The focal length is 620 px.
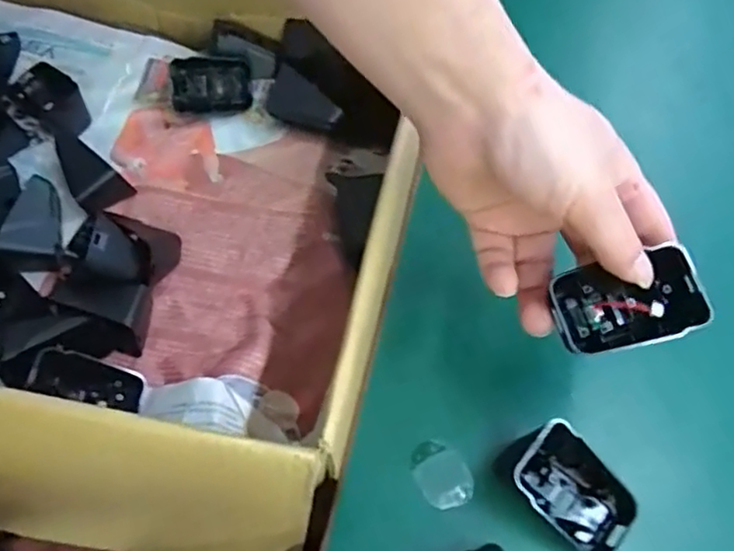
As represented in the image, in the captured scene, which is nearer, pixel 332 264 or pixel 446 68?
pixel 446 68

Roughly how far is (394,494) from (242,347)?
0.142 m

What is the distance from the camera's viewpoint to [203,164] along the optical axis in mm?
500

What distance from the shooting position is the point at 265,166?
0.500 metres

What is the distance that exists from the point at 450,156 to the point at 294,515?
0.662 feet

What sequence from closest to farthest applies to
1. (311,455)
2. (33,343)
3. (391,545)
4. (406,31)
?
(406,31)
(311,455)
(391,545)
(33,343)

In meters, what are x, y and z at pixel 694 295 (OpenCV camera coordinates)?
(0.157, 0.010, 0.311)

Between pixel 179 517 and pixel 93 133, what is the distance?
1.078ft

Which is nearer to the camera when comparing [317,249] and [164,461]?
[164,461]

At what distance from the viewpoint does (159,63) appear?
53.5 centimetres

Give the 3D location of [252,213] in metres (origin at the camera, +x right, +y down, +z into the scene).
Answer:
(-0.091, -0.049, 0.482)

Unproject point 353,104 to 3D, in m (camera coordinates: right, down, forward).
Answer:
(-0.013, -0.141, 0.511)

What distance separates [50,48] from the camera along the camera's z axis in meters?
0.531

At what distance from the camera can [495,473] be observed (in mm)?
353

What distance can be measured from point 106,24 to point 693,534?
0.600m

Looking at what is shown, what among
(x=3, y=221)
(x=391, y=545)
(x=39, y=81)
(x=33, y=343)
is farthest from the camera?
(x=39, y=81)

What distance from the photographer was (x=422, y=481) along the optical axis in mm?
350

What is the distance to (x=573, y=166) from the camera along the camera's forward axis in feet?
0.876

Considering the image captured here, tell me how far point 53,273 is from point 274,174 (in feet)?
0.607

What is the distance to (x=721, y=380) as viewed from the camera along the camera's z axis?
1.287 ft

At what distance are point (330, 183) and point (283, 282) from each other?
0.298 ft

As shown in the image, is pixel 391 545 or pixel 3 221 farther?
pixel 3 221

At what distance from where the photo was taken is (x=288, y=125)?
0.521m
